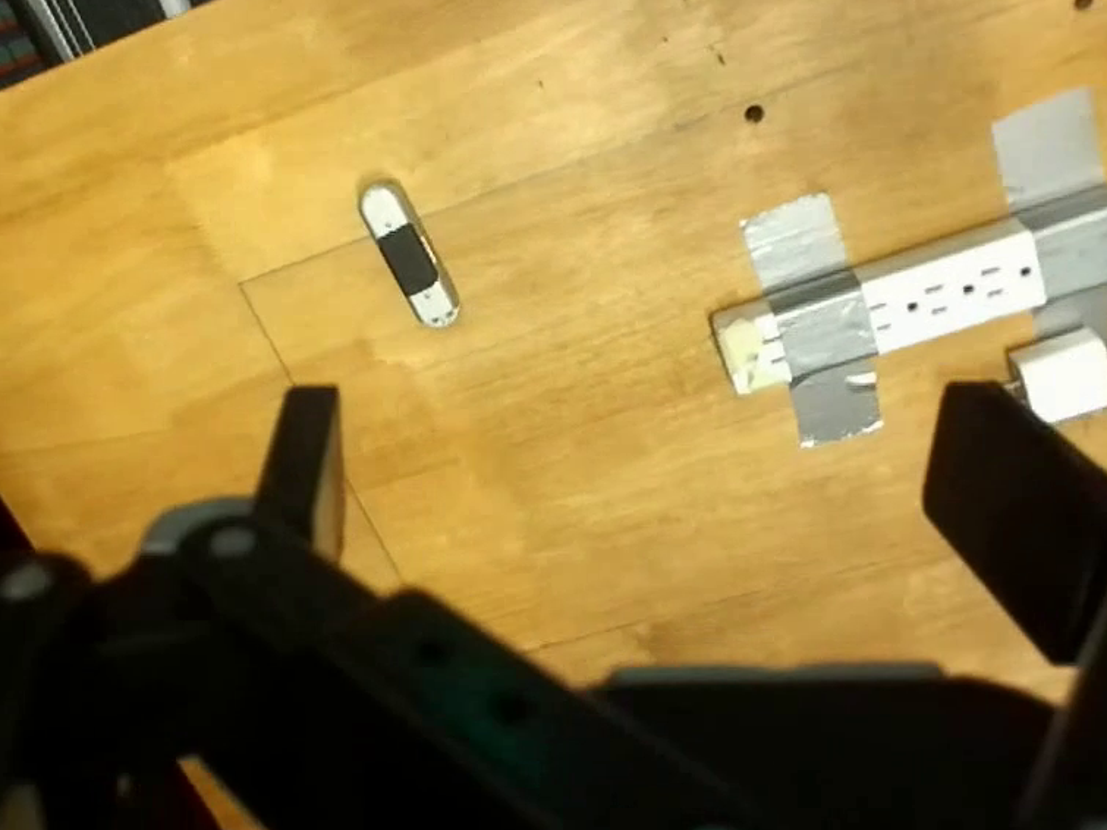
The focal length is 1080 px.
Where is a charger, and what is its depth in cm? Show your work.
Position in the image: (1069, 376)
Edges: (1052, 337), (1080, 415)
Size in pixels = sqrt((1080 - 1052)^2 + (415 - 337)^2) = 83 px
Physical size: about 4.8 cm
Depth = focal length * physical size / size in pixels = 1080 * 4.8 / 83 = 62.5 cm
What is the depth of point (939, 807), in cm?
7.9
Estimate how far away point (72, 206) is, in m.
0.63
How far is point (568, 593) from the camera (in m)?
0.70
